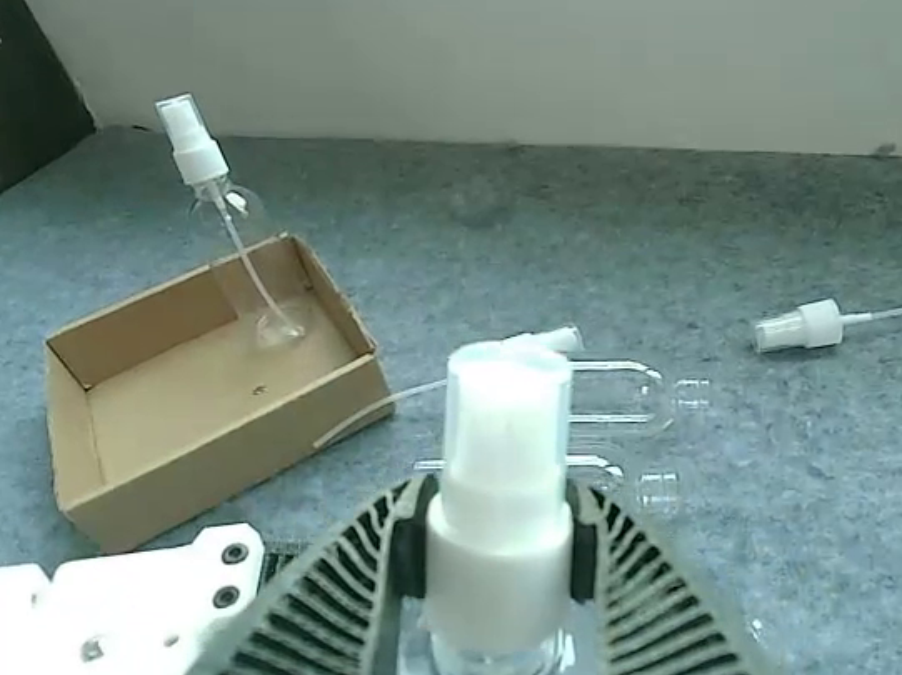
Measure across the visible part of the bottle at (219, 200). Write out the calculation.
Actual size ≈ 14.6 cm
Opposite edges: (168, 99), (290, 342)
Size in pixels = √((290 - 168)² + (342 - 99)²) = 272 px
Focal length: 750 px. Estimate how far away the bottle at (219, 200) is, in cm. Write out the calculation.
Depth = focal length × actual size / size in pixels = 750 × 14.6 / 272 = 40.3 cm
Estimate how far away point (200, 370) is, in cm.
44.4
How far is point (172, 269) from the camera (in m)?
0.534
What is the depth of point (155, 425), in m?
0.415
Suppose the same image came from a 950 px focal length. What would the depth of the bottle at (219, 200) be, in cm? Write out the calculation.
Depth = focal length × actual size / size in pixels = 950 × 14.6 / 272 = 51.0 cm
